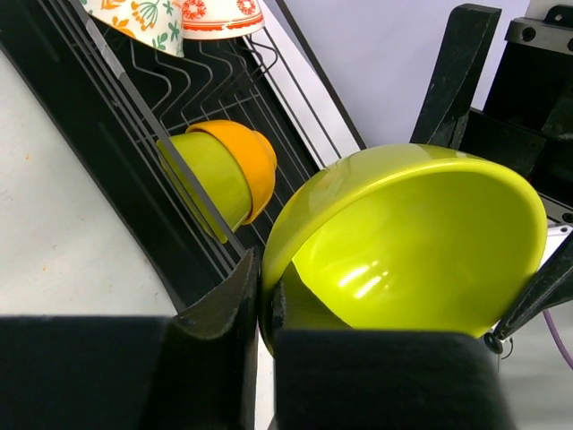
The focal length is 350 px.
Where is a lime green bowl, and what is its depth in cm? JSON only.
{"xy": [408, 236], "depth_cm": 17.1}
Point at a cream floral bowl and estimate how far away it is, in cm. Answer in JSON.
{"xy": [152, 21], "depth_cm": 30.1}
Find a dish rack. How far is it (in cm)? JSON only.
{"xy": [132, 96], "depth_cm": 26.8}
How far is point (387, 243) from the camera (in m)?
0.17
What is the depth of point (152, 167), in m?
0.38
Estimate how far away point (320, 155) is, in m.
0.52
